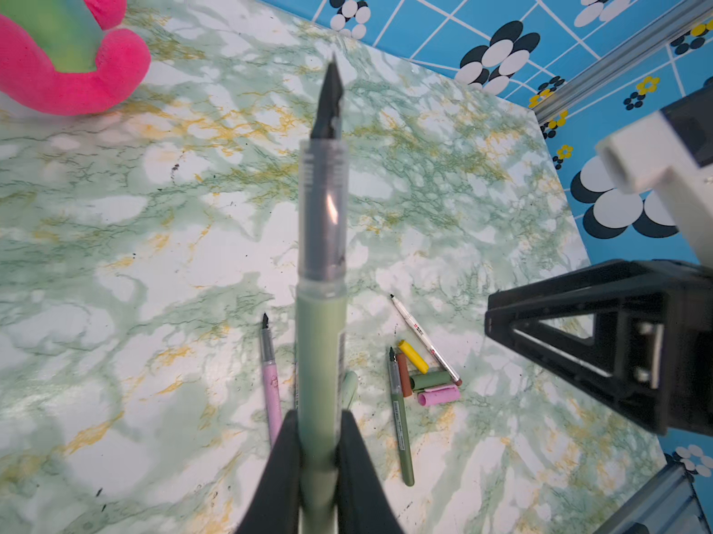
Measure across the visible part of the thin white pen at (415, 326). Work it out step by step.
Physical size ~ 13.1 cm
Edges: (390, 294), (460, 384)
Size in the image = sqrt((460 - 390)**2 + (384 - 294)**2) = 114 px
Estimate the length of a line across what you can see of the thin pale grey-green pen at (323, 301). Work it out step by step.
Physical size ~ 1.0 cm
Edges: (296, 301), (346, 302)
Size in the image = sqrt((346 - 296)**2 + (302 - 301)**2) = 50 px
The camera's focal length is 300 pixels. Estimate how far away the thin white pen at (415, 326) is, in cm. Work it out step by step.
Depth = focal length * physical size / size in the image = 300 * 13.1 / 114 = 34.5 cm
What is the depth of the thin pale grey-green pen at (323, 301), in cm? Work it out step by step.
Depth = focal length * physical size / size in the image = 300 * 1.0 / 50 = 6.0 cm
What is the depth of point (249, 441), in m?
0.25
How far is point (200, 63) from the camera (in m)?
0.34
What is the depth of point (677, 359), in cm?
12.7
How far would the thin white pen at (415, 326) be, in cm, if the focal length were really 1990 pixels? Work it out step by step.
Depth = focal length * physical size / size in the image = 1990 * 13.1 / 114 = 228.7 cm
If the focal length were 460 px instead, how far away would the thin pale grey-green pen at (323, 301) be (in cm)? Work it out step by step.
Depth = focal length * physical size / size in the image = 460 * 1.0 / 50 = 9.2 cm
